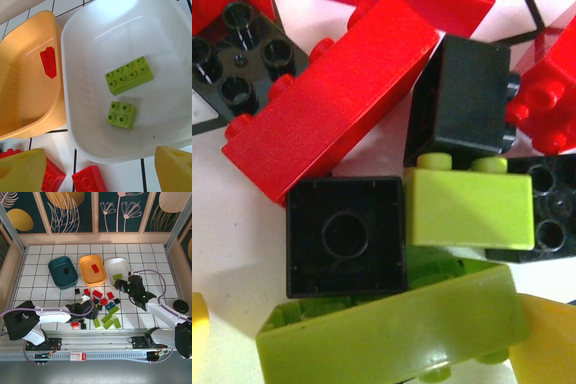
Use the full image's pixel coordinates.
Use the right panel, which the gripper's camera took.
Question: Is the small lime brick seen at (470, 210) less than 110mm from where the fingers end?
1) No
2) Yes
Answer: 2)

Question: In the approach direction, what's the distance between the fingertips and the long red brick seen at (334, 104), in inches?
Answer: 0.5in

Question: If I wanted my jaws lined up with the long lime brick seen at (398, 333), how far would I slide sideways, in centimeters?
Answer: right 1.1cm

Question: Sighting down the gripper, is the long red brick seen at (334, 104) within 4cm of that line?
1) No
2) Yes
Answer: 1)

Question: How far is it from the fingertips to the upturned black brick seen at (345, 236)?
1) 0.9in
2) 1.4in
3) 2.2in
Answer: 1)

